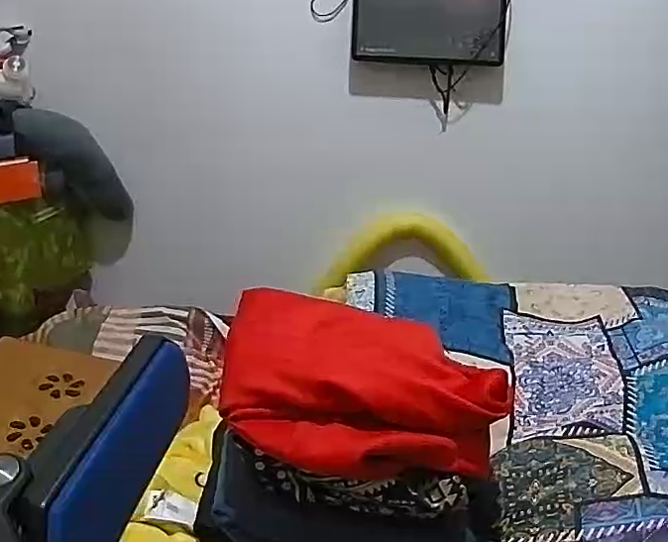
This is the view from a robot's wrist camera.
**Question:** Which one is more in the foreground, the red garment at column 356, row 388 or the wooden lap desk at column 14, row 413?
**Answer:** The nearer one is the red garment.

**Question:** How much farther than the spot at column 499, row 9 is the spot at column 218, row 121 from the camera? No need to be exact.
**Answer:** About 28 cm.

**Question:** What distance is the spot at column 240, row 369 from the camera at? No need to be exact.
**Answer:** About 47 cm.

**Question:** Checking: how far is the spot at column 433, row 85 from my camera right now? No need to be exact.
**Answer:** Approximately 151 cm.

